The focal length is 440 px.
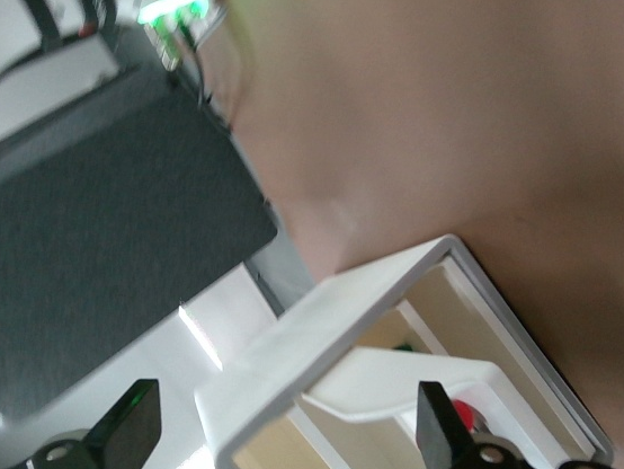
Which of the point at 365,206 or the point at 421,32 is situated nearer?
the point at 421,32

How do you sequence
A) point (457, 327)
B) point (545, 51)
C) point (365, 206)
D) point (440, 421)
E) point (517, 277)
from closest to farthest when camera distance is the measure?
point (440, 421) → point (545, 51) → point (517, 277) → point (457, 327) → point (365, 206)

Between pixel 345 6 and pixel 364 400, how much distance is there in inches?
12.20

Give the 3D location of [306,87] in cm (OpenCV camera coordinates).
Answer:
(-0.6, -16.1, 48.1)

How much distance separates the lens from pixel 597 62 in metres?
0.241

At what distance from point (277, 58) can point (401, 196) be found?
210 mm

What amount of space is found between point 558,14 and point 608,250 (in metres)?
0.165

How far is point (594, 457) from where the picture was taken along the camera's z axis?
432mm

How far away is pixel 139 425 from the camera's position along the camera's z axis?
0.133 meters

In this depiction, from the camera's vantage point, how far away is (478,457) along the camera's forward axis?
0.103m

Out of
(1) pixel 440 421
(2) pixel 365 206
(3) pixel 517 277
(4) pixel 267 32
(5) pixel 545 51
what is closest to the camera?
(1) pixel 440 421

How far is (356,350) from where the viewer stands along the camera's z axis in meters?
0.364

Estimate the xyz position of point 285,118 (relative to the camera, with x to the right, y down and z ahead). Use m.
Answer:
(-0.034, -0.147, 0.559)

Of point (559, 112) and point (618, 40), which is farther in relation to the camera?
point (559, 112)

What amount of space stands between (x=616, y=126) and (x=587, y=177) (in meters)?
0.042

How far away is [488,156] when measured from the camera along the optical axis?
1.115 ft

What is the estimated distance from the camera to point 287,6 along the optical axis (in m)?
0.424

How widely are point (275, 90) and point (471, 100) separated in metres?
0.283

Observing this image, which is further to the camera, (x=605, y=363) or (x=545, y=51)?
(x=605, y=363)

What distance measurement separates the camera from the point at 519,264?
38.3 centimetres

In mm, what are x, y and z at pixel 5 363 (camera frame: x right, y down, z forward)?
(-1631, 686, 2306)

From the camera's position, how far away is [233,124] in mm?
707

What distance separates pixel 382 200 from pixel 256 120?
0.245 m
